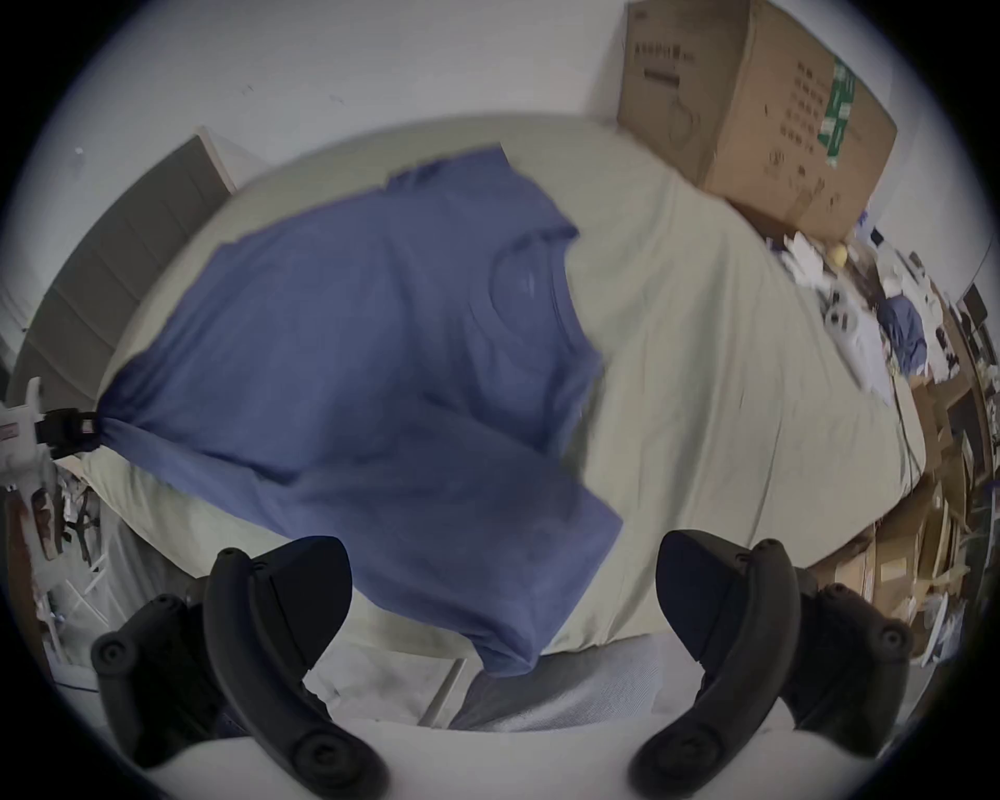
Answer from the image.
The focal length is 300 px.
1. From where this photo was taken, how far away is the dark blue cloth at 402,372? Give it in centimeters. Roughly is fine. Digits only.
21
